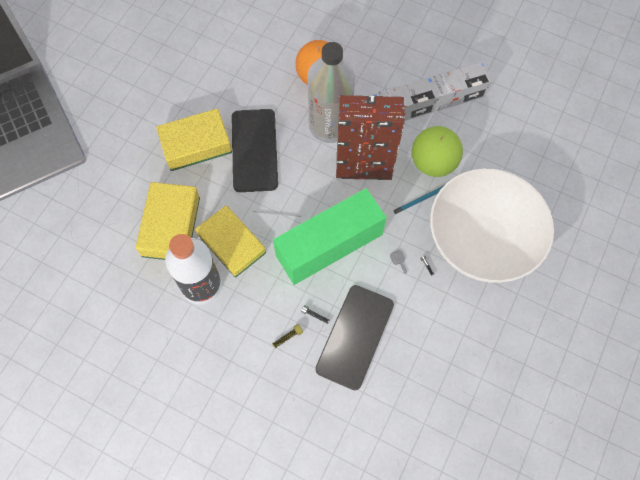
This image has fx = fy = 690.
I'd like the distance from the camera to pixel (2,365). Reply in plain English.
Relative to the camera, pixel (2,365) sits at a depth of 39 inches.

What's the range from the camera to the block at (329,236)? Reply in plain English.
From the viewpoint of this photo, the block at (329,236) is 39 inches away.

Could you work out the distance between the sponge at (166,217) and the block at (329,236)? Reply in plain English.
The distance separating the sponge at (166,217) and the block at (329,236) is roughly 10 inches.

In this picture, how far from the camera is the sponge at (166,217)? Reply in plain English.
The depth of the sponge at (166,217) is 41 inches.

